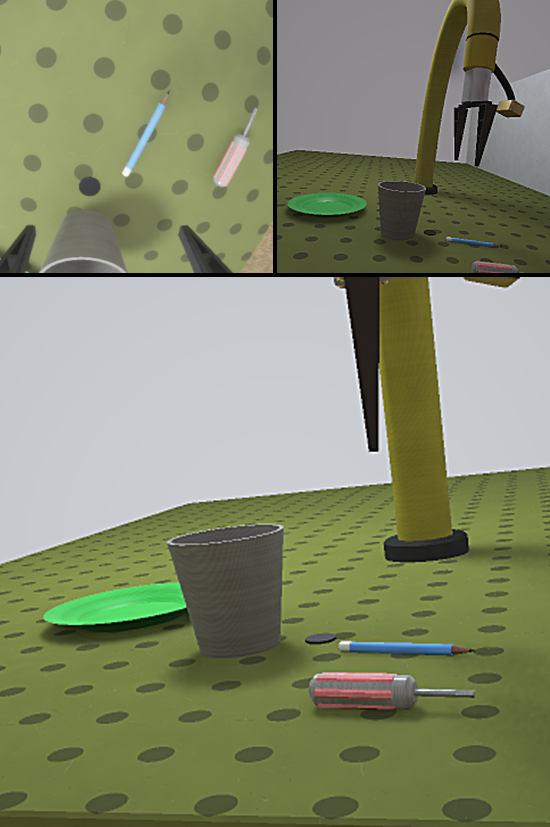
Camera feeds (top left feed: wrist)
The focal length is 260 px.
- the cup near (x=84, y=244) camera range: 20.5 centimeters.
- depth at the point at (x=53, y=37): 20.5 centimeters.
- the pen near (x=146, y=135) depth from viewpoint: 24.2 centimeters.
